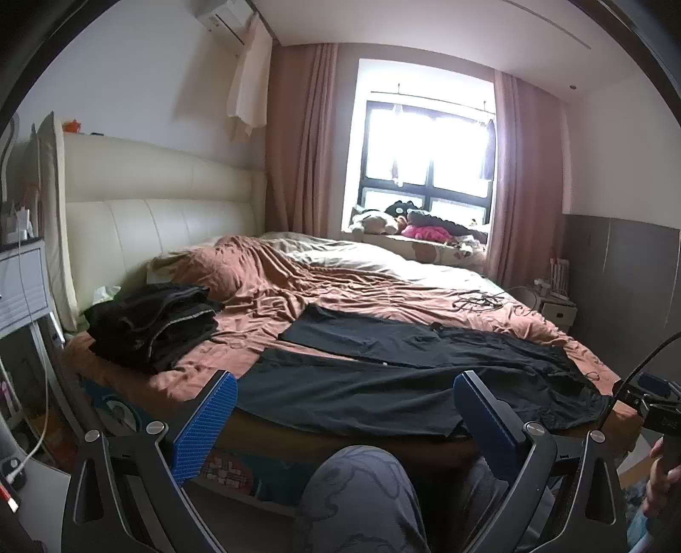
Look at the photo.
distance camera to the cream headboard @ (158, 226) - 0.86 m
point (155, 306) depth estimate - 0.41 m
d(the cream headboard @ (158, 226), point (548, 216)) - 2.53 m
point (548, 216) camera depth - 1.55 m
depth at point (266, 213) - 1.90 m
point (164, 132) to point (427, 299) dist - 1.36 m
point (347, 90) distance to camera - 1.40 m
